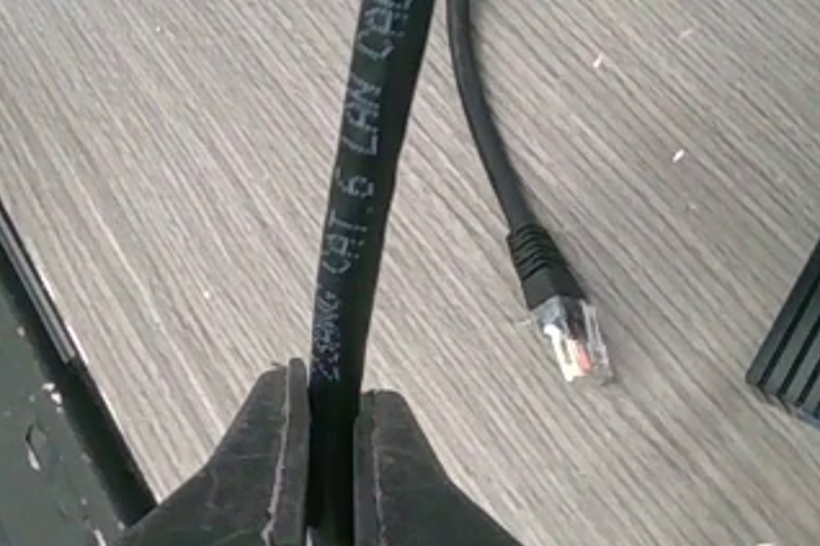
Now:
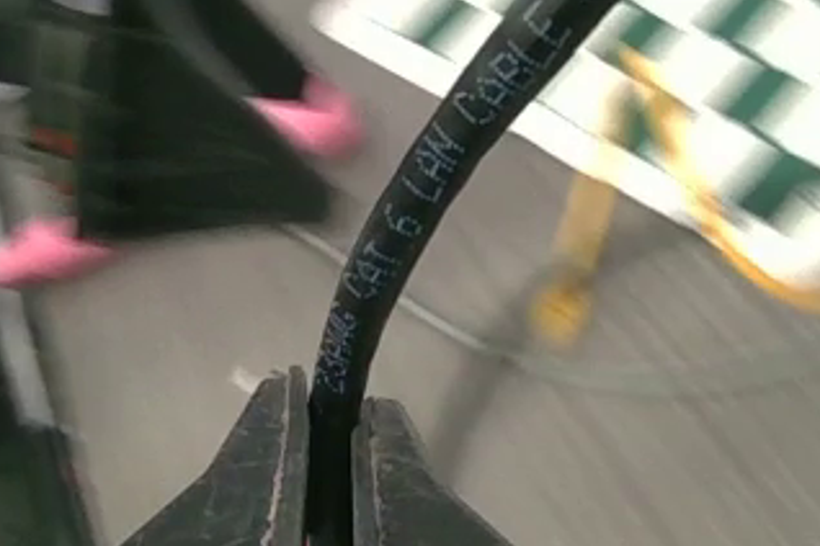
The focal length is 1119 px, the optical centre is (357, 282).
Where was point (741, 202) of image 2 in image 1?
out of view
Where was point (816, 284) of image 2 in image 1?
out of view
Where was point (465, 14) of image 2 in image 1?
out of view
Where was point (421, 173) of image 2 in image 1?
moved
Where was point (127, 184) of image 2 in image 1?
moved
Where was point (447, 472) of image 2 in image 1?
out of view
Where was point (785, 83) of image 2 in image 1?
out of view
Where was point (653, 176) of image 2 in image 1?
out of view
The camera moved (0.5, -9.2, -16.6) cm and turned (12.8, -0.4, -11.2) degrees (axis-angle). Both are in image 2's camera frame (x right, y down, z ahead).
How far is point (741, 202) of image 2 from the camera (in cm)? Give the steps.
Same point in image 1: out of view, so can't triangulate
Estimated depth: about 48.9 cm
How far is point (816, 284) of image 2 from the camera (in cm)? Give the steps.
Same point in image 1: out of view, so can't triangulate
Estimated depth: about 45.7 cm
